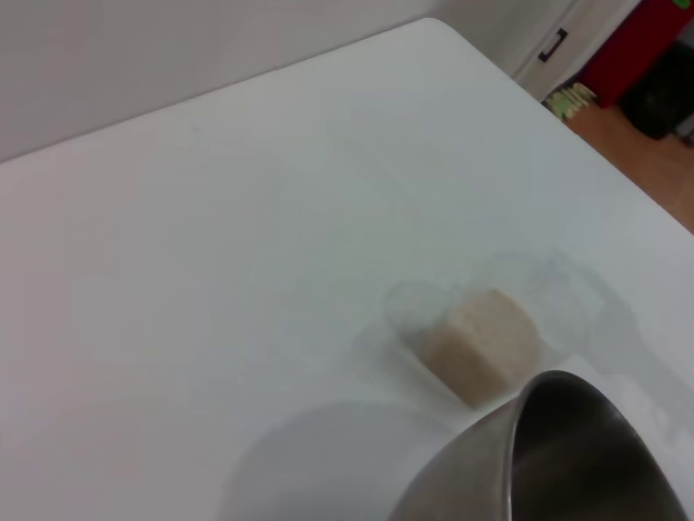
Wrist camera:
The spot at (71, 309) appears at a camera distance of 33 cm.
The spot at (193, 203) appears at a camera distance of 41 cm.
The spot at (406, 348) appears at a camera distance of 42 cm.
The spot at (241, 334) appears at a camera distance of 37 cm.
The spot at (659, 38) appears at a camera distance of 257 cm.
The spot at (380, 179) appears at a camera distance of 51 cm.
